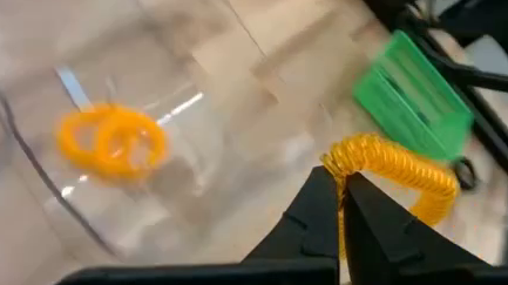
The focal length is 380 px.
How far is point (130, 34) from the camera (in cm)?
32.8
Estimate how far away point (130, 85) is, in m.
0.309
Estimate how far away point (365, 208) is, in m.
0.081
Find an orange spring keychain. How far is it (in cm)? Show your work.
Position in the image: (123, 127)
Edges: (100, 173), (124, 107)
Size in pixels = sqrt((124 - 100)^2 + (173 - 107)^2) = 70 px
Physical size: about 5.0 cm
Depth = focal length * physical size / size in pixels = 380 * 5.0 / 70 = 27.1 cm
